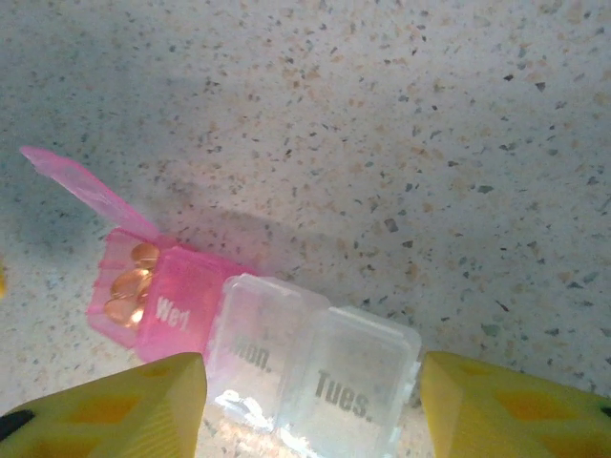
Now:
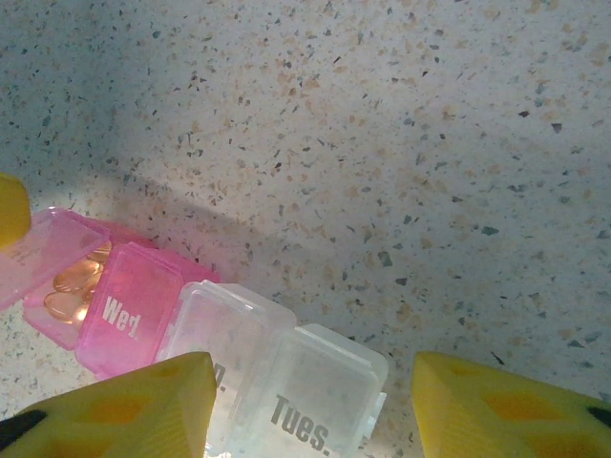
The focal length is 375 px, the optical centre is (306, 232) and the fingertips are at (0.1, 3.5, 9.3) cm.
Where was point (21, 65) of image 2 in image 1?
[60, 91]
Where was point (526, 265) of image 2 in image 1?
[522, 217]
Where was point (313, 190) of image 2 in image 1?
[321, 170]
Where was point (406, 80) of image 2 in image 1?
[397, 61]
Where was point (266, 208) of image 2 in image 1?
[281, 192]
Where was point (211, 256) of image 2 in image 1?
[235, 240]
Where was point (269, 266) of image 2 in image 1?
[287, 243]
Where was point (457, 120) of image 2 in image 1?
[447, 91]
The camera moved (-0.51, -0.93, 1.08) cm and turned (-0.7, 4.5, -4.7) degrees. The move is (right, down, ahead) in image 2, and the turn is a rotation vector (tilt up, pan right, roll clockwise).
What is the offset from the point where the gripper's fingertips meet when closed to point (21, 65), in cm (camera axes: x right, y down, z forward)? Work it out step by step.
Same point in image 1: (60, 91)
Lens distortion: small
Without the rotation = (60, 91) rotated by (0.7, -4.5, 4.7) degrees = (28, 55)
Shift in y = 55 − 65 = -10 px
Pixels from centre = 55 − 232 = -177 px
Depth = (focal length × move down − pixels from centre × move ahead) / shift = (375 × (-0.93) − (-177) × 1.08) / (-10) = (-348.75 − (-191.16)) / (-10) = -157.59 / (-10) = 15.8 cm
Right of the camera ≈ -12.2 cm
Down from the camera ≈ -7.2 cm
Offset = (right, down, depth) − fingertips = (-12.2, -7.2, 15.8) − (0.1, 3.5, 9.3) = (-12.3, -10.7, 6.5) cm
Between the fingers? no
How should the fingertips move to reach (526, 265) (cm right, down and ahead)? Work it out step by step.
Same point in image 1: (522, 217)
Lens distortion: small
Without the rotation = (522, 217) rotated by (0.7, -4.5, 4.7) degrees = (485, 229)
Shift in x = 485 − 526 = -41 px
Pixels from centre = 485 − 306 = 179 px
Depth = (focal length × move right − pixels from centre × move ahead) / shift = (375 × (-0.51) − 179 × 1.08) / (-41) = (-191.25 − 193.32) / (-41) = -384.57 / (-41) = 9.4 cm
Right of the camera = (x − centre x) × depth / focal length = (526 − 306) × 9.4 / 375 = 5.5 cm
Down from the camera = (y − centre y) × depth / focal length = (265 − 232) × 9.4 / 375 = 0.8 cm
Offset = (right, down, depth) − fingertips = (5.5, 0.8, 9.4) − (0.1, 3.5, 9.3) = (5.4, -2.7, 0.1) cm
Between the fingers? no
